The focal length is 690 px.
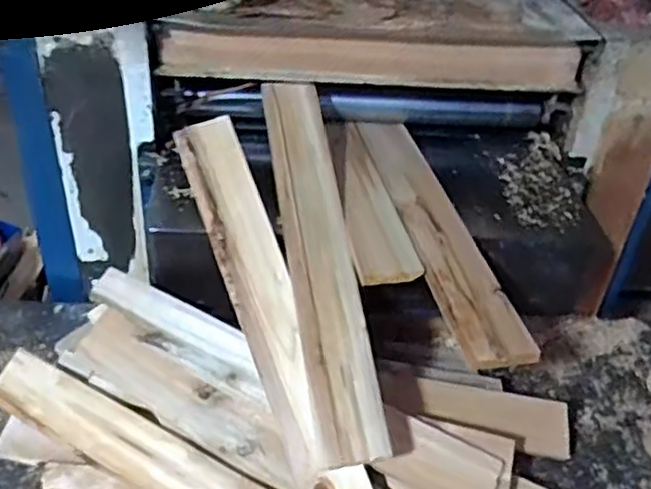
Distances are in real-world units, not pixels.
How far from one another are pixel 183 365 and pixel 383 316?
373 millimetres

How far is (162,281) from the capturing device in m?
0.802

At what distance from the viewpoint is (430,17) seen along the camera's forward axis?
0.839 meters

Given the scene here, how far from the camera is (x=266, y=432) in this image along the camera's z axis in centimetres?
72.2

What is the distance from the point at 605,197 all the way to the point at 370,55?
37.9 centimetres

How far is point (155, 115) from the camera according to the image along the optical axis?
861 millimetres

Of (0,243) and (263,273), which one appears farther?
(0,243)

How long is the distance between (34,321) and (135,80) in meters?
0.395

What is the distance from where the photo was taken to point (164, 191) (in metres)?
0.828

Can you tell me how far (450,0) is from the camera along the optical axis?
32.66 inches

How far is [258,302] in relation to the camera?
2.410ft

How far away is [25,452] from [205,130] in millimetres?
414

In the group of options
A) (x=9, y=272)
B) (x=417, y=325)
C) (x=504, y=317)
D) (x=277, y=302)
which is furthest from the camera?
(x=9, y=272)

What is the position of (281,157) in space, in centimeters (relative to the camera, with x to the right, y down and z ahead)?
(-5.1, -10.2, 81.1)

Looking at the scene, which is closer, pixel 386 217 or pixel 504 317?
pixel 504 317

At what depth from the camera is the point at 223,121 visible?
2.574 ft

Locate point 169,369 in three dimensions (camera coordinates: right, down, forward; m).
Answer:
(-0.170, 0.136, 0.749)

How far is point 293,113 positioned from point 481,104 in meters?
0.270

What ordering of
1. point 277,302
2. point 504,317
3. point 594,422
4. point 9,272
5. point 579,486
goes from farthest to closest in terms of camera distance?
point 9,272
point 594,422
point 579,486
point 277,302
point 504,317

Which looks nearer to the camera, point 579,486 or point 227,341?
point 227,341

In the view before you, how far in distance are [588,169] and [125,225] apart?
641mm

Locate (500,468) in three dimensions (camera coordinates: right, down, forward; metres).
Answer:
(0.183, 0.235, 0.721)

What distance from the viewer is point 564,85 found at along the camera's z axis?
886 mm
